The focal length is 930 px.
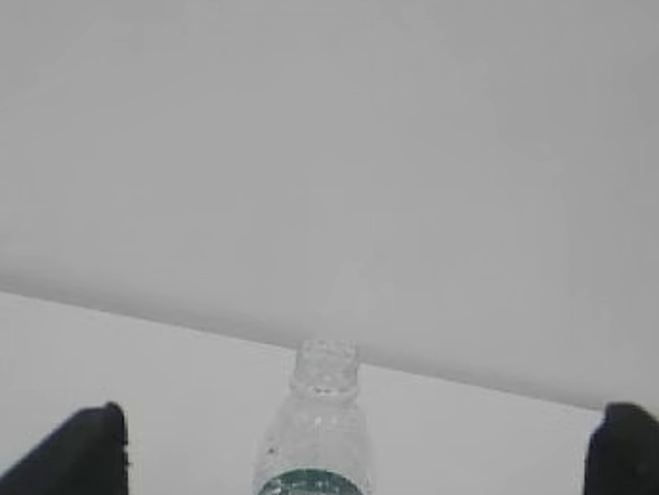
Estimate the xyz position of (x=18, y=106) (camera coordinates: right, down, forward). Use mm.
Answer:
(-226, -103, 693)

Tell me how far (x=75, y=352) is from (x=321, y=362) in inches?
12.95

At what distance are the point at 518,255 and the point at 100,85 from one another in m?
0.321

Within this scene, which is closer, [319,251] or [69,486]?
[69,486]

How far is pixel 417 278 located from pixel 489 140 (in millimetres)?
124

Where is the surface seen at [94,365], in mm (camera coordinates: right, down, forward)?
(-168, 85, 679)

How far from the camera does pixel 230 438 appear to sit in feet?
2.041

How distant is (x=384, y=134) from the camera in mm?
644

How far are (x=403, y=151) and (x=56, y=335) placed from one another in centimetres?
29.3

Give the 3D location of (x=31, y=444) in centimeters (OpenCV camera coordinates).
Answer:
(-18.7, 12.4, 60.1)

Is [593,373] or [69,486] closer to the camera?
[69,486]

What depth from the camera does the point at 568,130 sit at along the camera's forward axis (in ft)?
2.013

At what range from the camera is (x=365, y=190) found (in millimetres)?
669

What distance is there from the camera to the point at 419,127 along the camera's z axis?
636 mm

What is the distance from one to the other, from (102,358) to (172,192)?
132 millimetres

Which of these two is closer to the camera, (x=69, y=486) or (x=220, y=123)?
(x=69, y=486)

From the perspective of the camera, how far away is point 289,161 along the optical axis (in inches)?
26.36

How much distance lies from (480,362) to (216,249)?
0.222 m

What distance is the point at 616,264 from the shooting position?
25.86 inches

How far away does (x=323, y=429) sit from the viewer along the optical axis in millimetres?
414

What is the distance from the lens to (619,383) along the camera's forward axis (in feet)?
2.314
